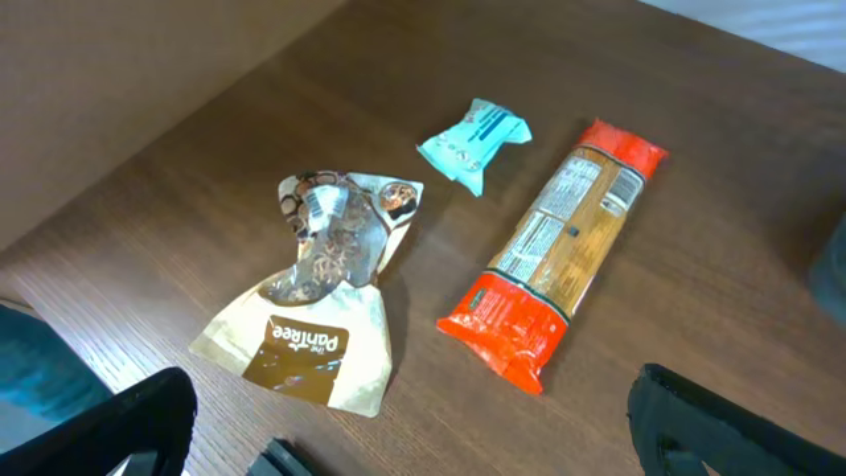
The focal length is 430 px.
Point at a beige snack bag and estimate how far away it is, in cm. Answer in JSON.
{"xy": [324, 311], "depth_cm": 35.9}
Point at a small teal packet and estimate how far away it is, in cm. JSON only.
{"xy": [472, 140], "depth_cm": 43.7}
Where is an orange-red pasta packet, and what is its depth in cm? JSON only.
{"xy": [562, 245], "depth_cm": 38.9}
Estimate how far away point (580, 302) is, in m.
0.40
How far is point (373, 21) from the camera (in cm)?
61.1
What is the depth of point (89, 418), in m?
0.07
